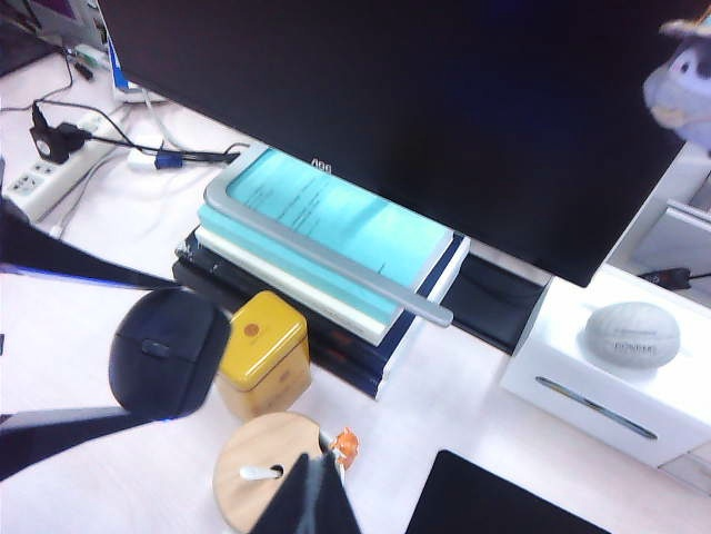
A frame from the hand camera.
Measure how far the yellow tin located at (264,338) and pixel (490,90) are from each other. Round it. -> Approx. 27 centimetres
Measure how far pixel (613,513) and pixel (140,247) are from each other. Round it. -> Approx. 62 centimetres
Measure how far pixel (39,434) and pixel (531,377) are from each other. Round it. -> Approx. 44 centimetres
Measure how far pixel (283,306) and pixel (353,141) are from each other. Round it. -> Approx. 16 centimetres
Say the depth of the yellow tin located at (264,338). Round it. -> Approx. 44 centimetres
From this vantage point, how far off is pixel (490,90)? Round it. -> Approx. 34 centimetres
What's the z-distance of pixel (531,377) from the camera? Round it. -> Approx. 52 centimetres
